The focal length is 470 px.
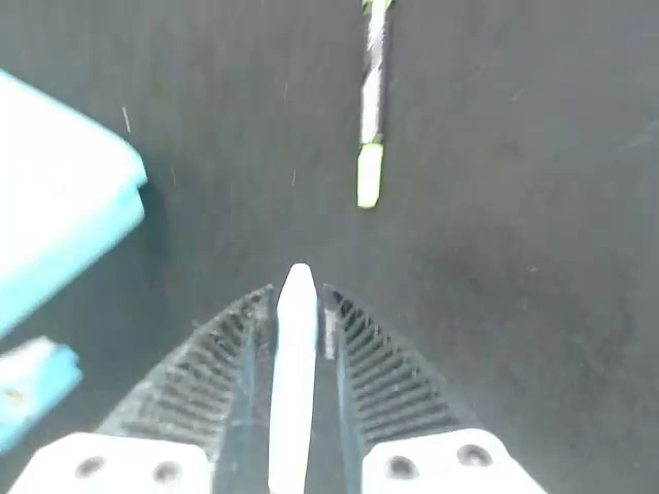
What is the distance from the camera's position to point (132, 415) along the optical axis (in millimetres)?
84

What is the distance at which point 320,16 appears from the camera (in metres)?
0.242

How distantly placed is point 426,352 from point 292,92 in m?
0.154

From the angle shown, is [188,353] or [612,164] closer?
[188,353]

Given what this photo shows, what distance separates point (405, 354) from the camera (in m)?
0.103

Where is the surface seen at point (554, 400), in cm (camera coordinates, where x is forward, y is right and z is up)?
(25.5, 12.6, -8.6)

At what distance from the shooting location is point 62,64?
23.0cm

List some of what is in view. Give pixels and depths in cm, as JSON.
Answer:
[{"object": "white pen", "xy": [293, 360], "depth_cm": 12.6}, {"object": "green pen", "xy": [370, 124], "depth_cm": 24.5}]

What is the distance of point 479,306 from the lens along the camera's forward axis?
25.2 cm

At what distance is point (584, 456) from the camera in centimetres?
25.6

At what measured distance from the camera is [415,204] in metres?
0.249

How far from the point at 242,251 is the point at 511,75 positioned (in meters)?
0.172

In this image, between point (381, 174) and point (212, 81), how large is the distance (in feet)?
0.324

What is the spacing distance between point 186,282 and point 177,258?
13 millimetres

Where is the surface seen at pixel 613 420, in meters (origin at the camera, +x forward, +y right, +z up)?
(0.257, 0.160, -0.098)

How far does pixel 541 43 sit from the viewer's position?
0.830 feet

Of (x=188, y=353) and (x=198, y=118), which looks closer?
(x=188, y=353)
